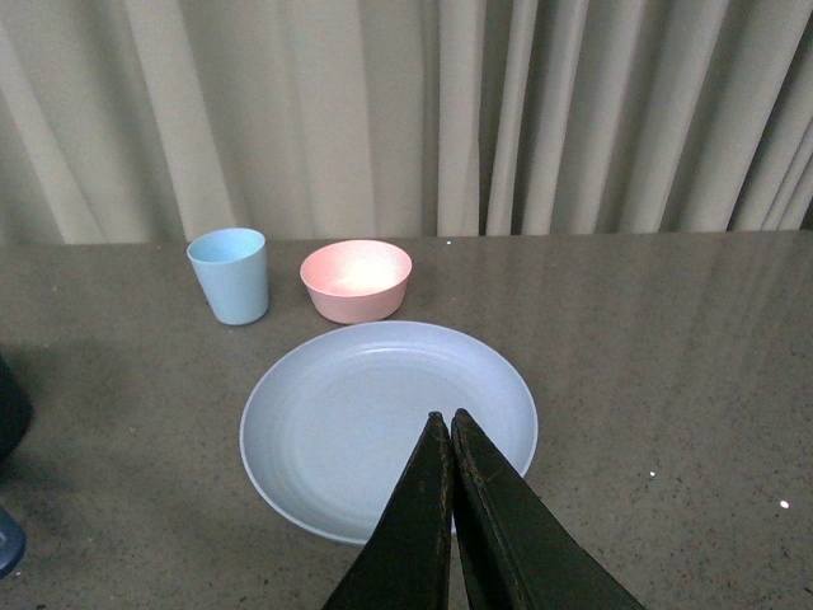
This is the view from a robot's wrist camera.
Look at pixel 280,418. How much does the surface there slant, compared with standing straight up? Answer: 59 deg
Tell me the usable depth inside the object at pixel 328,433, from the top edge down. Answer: 2.5 cm
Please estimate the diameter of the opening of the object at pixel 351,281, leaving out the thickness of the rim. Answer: 11.2 cm
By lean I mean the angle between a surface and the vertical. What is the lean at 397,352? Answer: 61 deg
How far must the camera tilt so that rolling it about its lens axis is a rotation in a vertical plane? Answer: 32 deg
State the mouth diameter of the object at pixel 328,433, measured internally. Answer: 20.5 cm
